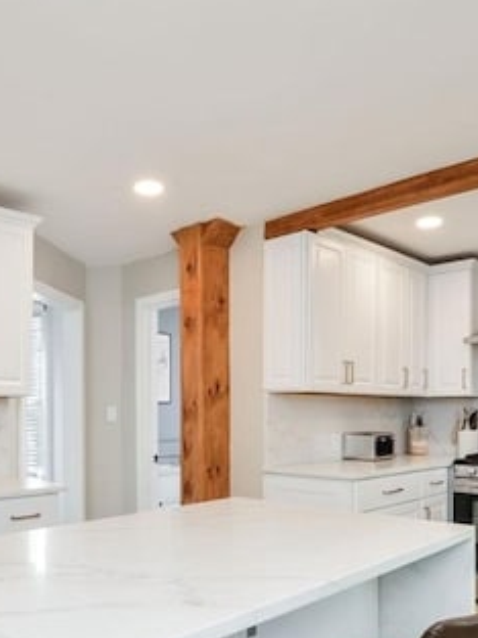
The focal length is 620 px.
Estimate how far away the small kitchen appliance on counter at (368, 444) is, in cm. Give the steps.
Edges: (341, 446), (395, 446)
Physical size ≈ 37.2 cm
Apparent size = 395 − 341 = 54 px
Depth = focal length × physical size ÷ apparent size = 620 × 37.2 ÷ 54 = 427.1 cm
